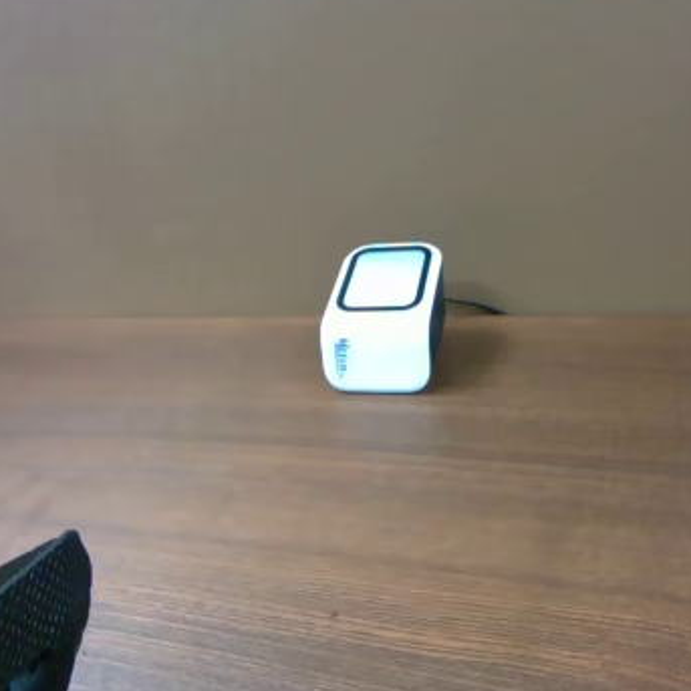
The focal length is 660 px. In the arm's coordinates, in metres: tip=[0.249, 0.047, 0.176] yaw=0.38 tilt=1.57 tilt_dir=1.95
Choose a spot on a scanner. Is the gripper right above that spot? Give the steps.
Scanner: pixel (383, 319)
Spot straight below the gripper: below the image
Error right in the image: about -0.033 m
Error up in the image: about 0.397 m
Image right, in the arm's axes = (cos(yaw), sin(yaw)) = (cos(0.38), sin(0.38)) = (0.929, 0.371)
Image up, in the arm's axes = (-sin(yaw), cos(yaw)) = (-0.371, 0.929)
Move = error right * image right + error up * image up = -0.033 * (0.929, 0.371) + 0.397 * (-0.371, 0.929) = (-0.178, 0.357) m
Goal = tip + move = (0.249, 0.047) + (-0.178, 0.357) = (0.071, 0.404) m
Distance to move = sqrt((-0.178)^2 + 0.357^2) = 0.399 m
Lined up (within 0.02 m)? 0.399 >= 0.02, so no
